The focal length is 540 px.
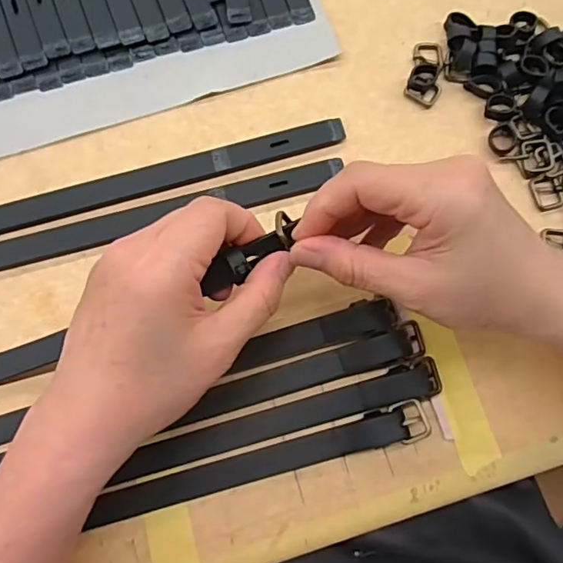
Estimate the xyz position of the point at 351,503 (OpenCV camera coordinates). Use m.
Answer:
(0.039, 0.122, 0.309)

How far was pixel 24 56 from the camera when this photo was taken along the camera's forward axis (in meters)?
0.34

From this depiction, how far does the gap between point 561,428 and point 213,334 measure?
8.64 inches

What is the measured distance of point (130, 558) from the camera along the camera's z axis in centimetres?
30.0

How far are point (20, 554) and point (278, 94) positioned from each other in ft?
0.93

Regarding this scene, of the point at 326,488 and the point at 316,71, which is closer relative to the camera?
the point at 326,488

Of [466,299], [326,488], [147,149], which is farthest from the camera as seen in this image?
[147,149]

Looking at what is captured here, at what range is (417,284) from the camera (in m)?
0.25

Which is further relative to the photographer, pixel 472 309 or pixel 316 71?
pixel 316 71

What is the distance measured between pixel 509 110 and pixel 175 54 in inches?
8.94

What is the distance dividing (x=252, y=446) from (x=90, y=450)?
0.337 ft

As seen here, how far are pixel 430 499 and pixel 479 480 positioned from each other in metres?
0.03

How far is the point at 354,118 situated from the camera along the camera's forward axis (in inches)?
13.73

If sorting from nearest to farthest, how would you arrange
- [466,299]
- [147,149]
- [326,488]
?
1. [466,299]
2. [326,488]
3. [147,149]

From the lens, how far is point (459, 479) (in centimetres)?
31.3

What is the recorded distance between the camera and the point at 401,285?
25.2 cm

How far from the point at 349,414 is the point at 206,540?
102 mm

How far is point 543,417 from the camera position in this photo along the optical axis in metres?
0.32

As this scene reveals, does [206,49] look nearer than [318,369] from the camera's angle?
No

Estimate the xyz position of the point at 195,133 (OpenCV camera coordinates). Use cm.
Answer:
(-5.5, -9.7, 34.3)

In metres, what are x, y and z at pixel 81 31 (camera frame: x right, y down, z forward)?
(-0.131, -0.164, 0.343)

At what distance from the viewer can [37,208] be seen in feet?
1.09

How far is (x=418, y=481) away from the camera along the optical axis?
0.31m
